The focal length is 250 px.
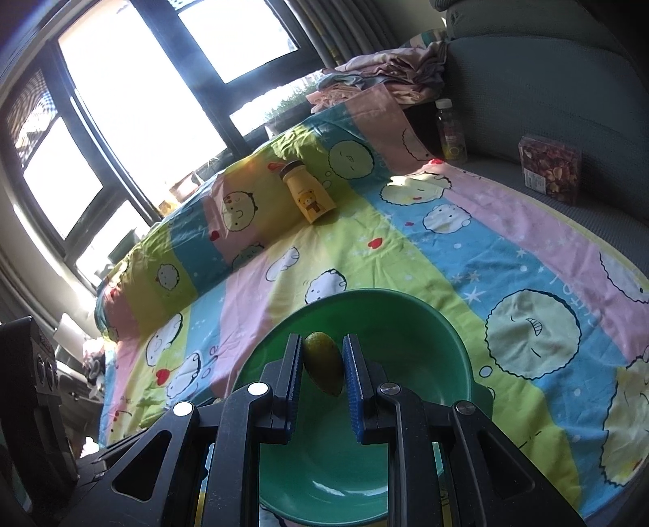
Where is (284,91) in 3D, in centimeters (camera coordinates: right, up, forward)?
(-20.8, 100.5, 107.2)

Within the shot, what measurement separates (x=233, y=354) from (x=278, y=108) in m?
1.290

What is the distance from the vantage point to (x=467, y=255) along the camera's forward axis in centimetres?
29.9

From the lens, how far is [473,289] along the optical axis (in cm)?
25.9

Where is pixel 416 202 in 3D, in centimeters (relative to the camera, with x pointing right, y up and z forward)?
(17.9, 14.3, 43.8)

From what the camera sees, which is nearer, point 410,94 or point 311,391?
point 311,391

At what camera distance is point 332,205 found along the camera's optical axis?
1.678ft

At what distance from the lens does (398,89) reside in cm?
45.4

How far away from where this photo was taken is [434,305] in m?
0.271

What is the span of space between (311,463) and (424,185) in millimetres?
513

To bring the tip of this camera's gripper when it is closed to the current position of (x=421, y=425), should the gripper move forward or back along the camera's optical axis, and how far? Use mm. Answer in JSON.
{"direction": "back", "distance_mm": 69}

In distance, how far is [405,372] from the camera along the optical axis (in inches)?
8.84

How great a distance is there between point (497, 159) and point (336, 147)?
39.7 cm

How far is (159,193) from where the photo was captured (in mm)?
1087

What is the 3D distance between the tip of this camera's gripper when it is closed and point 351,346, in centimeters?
2.6

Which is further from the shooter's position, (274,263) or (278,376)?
(274,263)

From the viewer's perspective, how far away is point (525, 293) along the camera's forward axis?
0.718ft

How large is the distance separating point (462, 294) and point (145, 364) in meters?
0.694

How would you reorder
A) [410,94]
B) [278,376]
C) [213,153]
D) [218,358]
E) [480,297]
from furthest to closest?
[213,153]
[410,94]
[218,358]
[480,297]
[278,376]

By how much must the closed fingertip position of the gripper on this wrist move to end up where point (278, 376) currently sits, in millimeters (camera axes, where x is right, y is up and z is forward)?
(-18, -1, -41)

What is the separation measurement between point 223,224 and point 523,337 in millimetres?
618

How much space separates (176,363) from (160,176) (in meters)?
1.089

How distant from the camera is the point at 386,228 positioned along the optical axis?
1.376 ft

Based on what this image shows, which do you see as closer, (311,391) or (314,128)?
(311,391)

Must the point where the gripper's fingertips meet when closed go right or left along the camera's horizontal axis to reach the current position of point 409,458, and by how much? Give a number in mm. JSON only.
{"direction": "right", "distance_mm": 21}

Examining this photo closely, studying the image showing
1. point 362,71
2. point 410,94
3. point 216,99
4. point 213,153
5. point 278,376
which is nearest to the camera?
point 278,376

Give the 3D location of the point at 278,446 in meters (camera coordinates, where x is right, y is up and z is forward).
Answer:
(-0.044, -0.169, 0.206)
